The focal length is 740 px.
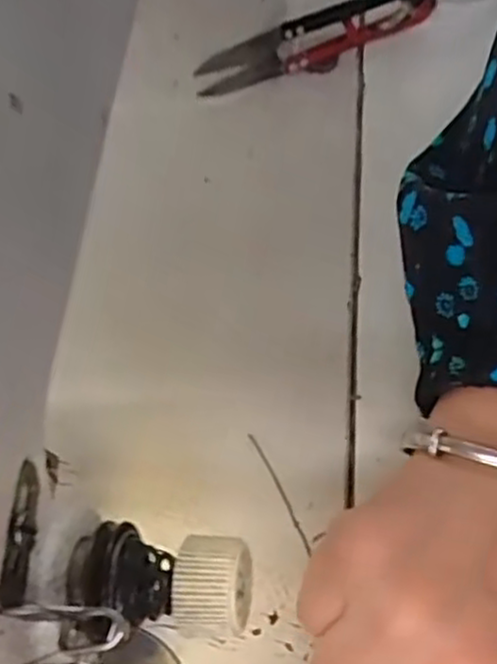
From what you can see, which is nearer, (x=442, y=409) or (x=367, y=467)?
(x=442, y=409)

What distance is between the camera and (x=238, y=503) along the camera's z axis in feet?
0.898

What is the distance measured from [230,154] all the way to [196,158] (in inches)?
0.58

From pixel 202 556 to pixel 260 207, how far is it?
218 millimetres

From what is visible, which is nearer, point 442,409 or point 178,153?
point 442,409

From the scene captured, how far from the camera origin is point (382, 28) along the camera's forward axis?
0.349m

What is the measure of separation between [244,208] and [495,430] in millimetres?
164

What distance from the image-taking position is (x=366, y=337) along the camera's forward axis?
0.956 feet

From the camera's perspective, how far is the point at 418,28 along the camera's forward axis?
0.354m

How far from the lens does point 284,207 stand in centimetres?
33.2

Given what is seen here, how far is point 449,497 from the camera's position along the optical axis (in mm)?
200

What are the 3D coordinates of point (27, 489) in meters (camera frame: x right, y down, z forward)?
(-0.039, 0.028, 0.131)

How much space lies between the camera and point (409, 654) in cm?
17.1

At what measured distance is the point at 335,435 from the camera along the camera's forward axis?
27.9 centimetres

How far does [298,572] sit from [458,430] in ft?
0.278

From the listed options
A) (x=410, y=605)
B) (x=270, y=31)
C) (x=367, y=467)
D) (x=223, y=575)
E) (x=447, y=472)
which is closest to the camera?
(x=223, y=575)

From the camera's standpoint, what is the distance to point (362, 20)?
1.135 feet

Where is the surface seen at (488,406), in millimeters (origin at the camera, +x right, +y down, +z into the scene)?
(71, 22, 215)

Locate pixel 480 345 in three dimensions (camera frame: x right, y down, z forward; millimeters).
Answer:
(70, 4, 224)

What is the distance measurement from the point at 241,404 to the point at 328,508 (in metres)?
0.055

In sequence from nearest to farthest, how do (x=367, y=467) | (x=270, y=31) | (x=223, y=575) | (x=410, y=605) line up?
1. (x=223, y=575)
2. (x=410, y=605)
3. (x=367, y=467)
4. (x=270, y=31)

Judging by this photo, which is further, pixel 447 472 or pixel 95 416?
pixel 95 416

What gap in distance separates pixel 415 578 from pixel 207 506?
11.3 centimetres
